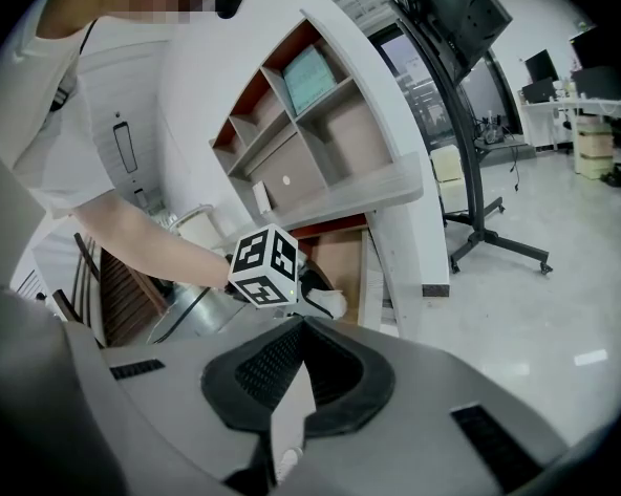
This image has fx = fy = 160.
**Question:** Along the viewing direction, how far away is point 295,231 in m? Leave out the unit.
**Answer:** 0.40

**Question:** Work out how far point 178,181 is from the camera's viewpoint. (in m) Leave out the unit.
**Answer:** 1.80

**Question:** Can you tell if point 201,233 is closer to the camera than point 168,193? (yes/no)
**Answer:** yes

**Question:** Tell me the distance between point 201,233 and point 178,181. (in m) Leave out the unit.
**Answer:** 1.50

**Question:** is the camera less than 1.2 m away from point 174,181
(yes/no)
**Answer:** no

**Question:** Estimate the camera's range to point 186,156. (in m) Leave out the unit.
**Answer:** 1.27

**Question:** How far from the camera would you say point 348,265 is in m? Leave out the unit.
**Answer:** 0.34

